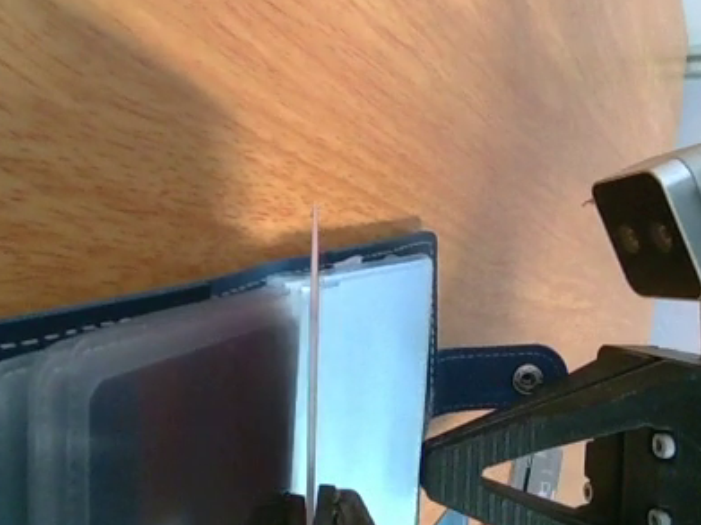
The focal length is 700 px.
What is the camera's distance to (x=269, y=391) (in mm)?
119

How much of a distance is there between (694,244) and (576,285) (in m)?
0.205

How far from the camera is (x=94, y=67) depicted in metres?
0.099

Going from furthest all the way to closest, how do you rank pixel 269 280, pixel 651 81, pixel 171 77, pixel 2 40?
1. pixel 651 81
2. pixel 269 280
3. pixel 171 77
4. pixel 2 40

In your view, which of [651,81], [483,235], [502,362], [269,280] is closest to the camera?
[269,280]

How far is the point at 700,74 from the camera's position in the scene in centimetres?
80.0

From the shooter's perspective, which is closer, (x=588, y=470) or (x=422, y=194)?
(x=422, y=194)

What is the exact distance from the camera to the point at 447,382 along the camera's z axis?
8.66 inches

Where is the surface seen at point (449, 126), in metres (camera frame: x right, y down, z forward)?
(0.030, -0.041, 0.217)

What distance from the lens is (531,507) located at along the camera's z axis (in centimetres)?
19.9

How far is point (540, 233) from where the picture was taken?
0.325 m

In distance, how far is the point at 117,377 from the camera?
0.289 feet

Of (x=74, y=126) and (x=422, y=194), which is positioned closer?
(x=74, y=126)

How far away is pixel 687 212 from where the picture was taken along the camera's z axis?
0.663 feet

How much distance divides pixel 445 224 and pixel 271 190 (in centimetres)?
9.4

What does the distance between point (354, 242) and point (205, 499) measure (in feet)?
0.266

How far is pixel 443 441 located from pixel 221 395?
0.107 meters

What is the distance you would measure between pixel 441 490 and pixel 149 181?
130 mm

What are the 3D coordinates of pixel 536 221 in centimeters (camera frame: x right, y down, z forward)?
(8.2, -1.8, 31.7)

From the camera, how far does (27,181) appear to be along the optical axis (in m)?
0.091

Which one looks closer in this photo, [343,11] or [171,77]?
[171,77]

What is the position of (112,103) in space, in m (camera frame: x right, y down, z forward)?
(-0.035, -0.024, 0.102)

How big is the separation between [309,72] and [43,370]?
0.090 metres
